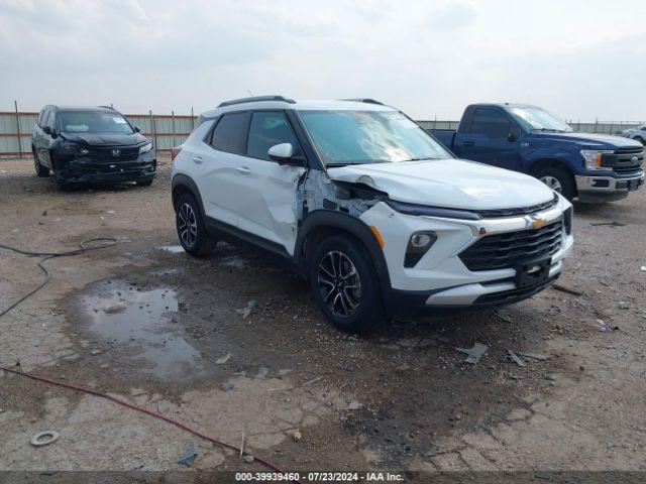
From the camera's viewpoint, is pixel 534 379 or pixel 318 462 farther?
pixel 534 379

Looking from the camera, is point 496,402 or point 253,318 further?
point 253,318

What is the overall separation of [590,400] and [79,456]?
10.3 feet

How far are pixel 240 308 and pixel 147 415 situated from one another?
1.86 m

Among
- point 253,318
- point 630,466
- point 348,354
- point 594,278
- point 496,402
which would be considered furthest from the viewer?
point 594,278

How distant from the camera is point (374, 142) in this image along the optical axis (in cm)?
496

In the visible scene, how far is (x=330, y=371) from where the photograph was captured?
385cm

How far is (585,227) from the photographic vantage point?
855 cm

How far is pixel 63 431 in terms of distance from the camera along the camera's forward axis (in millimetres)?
3137

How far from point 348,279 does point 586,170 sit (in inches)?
261

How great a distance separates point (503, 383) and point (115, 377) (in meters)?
2.71

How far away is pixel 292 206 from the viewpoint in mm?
4699

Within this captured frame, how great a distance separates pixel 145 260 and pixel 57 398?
132 inches

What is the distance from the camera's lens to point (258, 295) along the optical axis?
538 cm

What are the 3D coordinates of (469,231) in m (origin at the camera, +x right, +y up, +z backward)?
(0.99, 0.07, -3.58)

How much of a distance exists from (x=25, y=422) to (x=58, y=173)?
9463 mm

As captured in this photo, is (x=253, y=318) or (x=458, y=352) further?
(x=253, y=318)

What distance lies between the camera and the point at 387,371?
151 inches

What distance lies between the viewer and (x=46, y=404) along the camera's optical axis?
3412 millimetres

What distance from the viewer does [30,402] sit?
3432 millimetres

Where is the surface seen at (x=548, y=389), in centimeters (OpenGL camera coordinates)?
(153, -100, -361)

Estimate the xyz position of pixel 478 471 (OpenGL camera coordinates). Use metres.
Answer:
(0.82, -1.21, -2.81)

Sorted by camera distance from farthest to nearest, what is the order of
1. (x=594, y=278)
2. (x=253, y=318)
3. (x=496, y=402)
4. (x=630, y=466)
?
(x=594, y=278)
(x=253, y=318)
(x=496, y=402)
(x=630, y=466)
